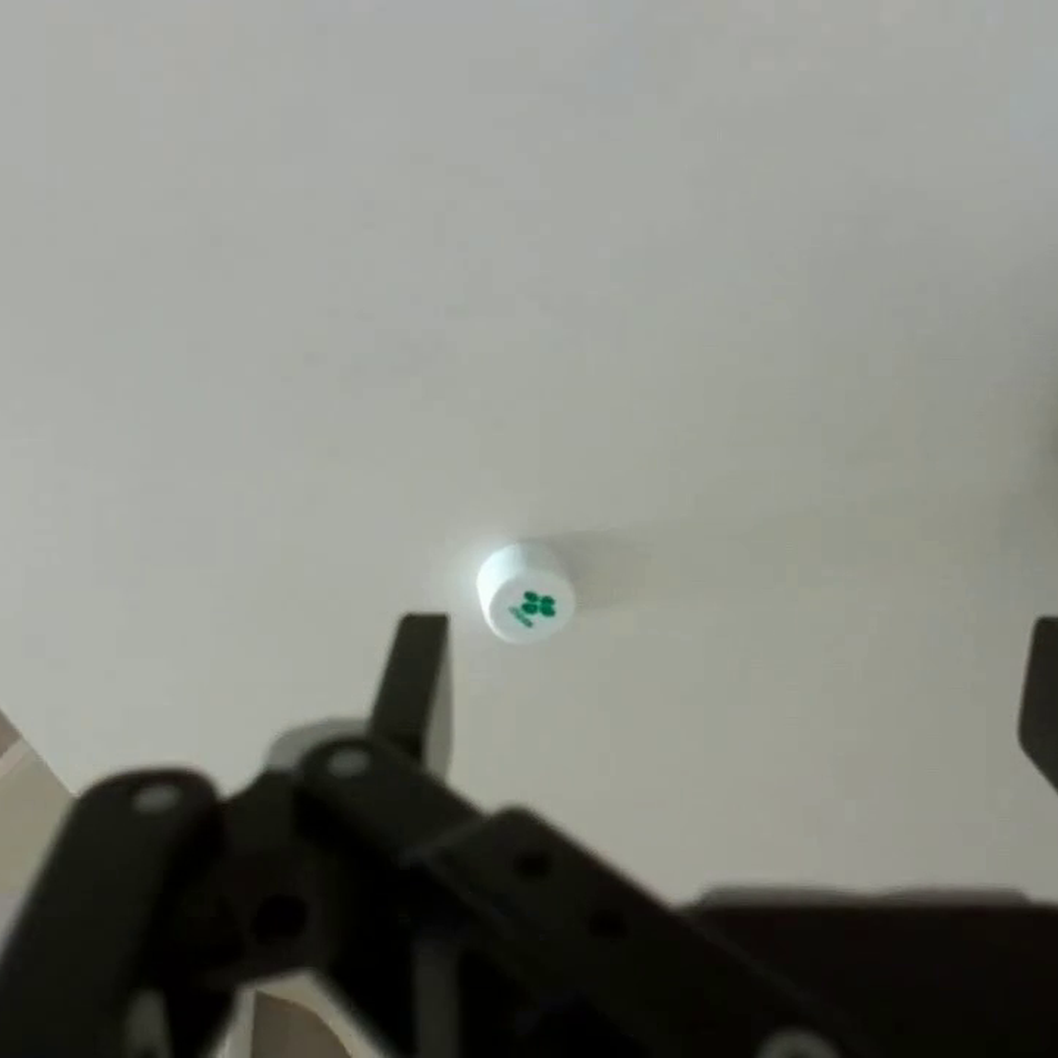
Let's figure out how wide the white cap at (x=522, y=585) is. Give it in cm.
2.8 cm
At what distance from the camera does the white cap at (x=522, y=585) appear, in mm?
337 mm
